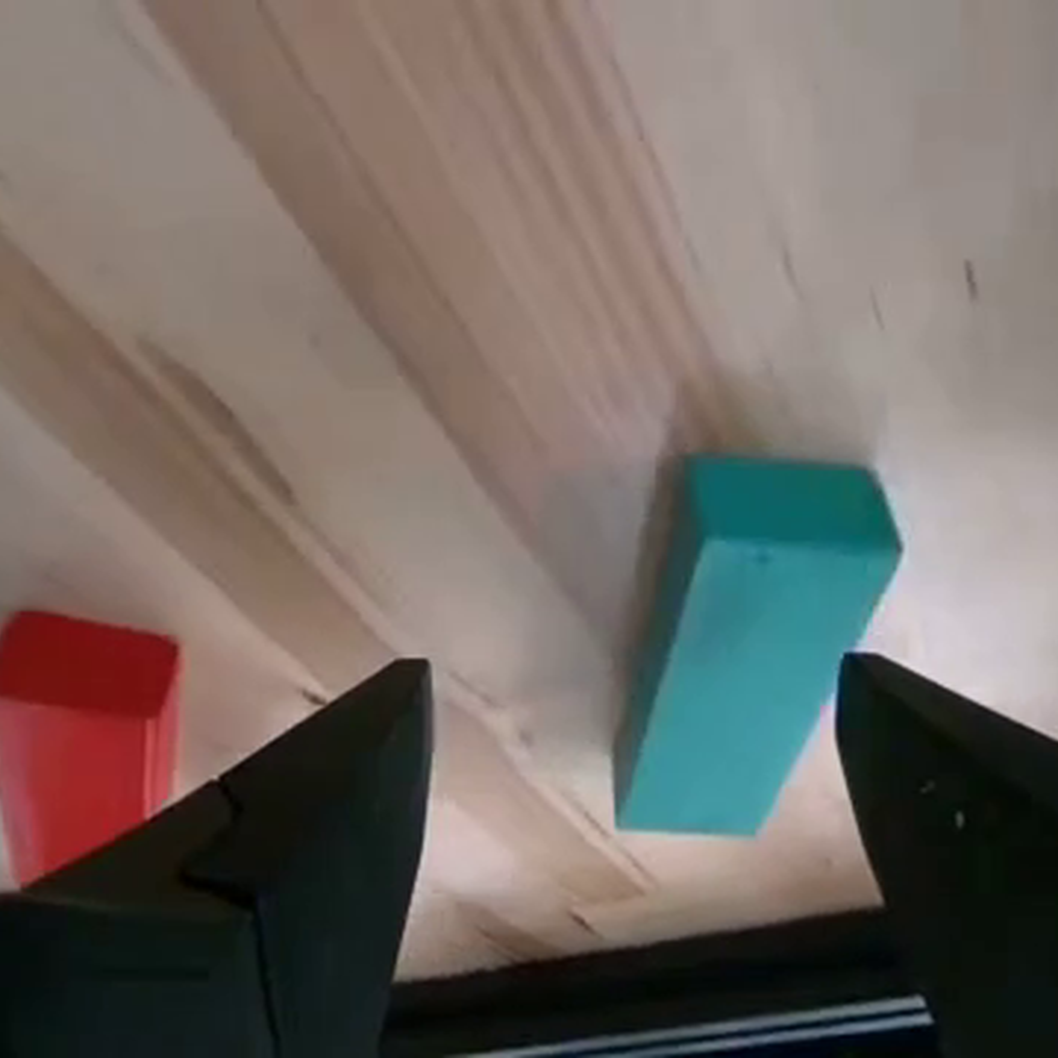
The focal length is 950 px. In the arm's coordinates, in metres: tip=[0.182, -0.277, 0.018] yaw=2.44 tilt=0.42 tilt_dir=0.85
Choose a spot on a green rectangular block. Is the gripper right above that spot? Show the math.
Green rectangular block: pixel (753, 639)
Going straight down, the gripper lands at: (637, 538)
Offset right in the image ~ 0.015 m
Offset up in the image ~ -0.005 m
Image right, in the arm's axes = (cos(yaw), sin(yaw)) = (cos(2.44), sin(2.44)) = (-0.764, 0.645)
Image up, in the arm's axes = (-sin(yaw), cos(yaw)) = (-0.645, -0.764)
Move = offset right * image right + offset up * image up = 0.015 * (-0.764, 0.645) + (-0.005) * (-0.645, -0.764) = (-0.008, 0.013) m
Goal = tip + move = (0.182, -0.277) + (-0.008, 0.013) = (0.174, -0.264) m
Length of the move = sqrt((-0.008)**2 + 0.013**2) = 0.015 m
Lined up (within 0.02 m)? 0.015 < 0.02, so yes
